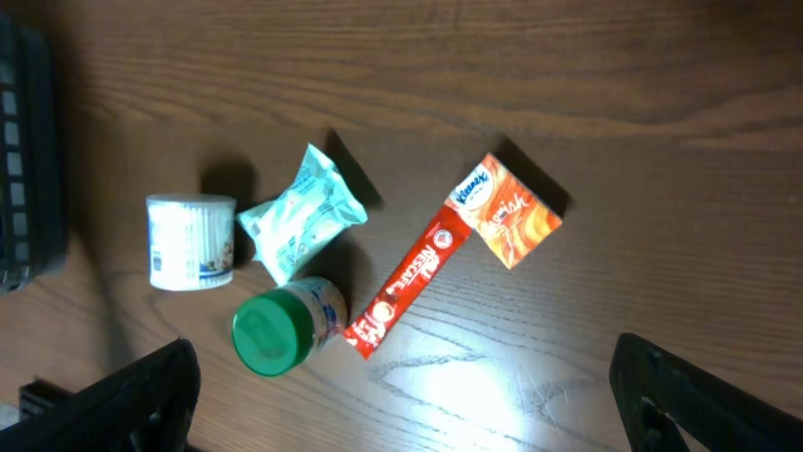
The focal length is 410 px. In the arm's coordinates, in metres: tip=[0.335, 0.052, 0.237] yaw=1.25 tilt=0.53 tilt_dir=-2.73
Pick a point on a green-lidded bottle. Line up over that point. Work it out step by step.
Green-lidded bottle: pixel (289, 320)
Spot straight below the gripper: (508, 260)
Gap right in the picture ≈ -0.154 m
Gap up in the picture ≈ -0.049 m
Picture right, in the arm's axes = (cos(yaw), sin(yaw)) = (cos(1.25), sin(1.25)) = (0.315, 0.949)
Picture up, in the arm's axes = (-sin(yaw), cos(yaw)) = (-0.949, 0.315)
Move = gap right × picture right + gap up × picture up = -0.154 × (0.315, 0.949) + (-0.049) × (-0.949, 0.315) = (-0.002, -0.162) m
New position = tip + move = (0.335, 0.052) + (-0.002, -0.162) = (0.333, -0.110) m
Length of the move = √((-0.002)² + (-0.162)²) = 0.162 m
Lined up already (within 0.02 m)? 0.162 ≥ 0.02, so no
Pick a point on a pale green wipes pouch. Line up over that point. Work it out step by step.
Pale green wipes pouch: pixel (291, 225)
Spot straight below the gripper: (508, 260)
Gap right in the picture ≈ -0.189 m
Gap up in the picture ≈ 0.020 m
Picture right, in the arm's axes = (cos(yaw), sin(yaw)) = (cos(1.25), sin(1.25)) = (0.315, 0.949)
Picture up, in the arm's axes = (-sin(yaw), cos(yaw)) = (-0.949, 0.315)
Move = gap right × picture right + gap up × picture up = -0.189 × (0.315, 0.949) + 0.020 × (-0.949, 0.315) = (-0.079, -0.173) m
New position = tip + move = (0.335, 0.052) + (-0.079, -0.173) = (0.256, -0.121) m
Length of the move = √((-0.079)² + (-0.173)²) = 0.190 m
Lined up already (within 0.02 m)? 0.190 ≥ 0.02, so no
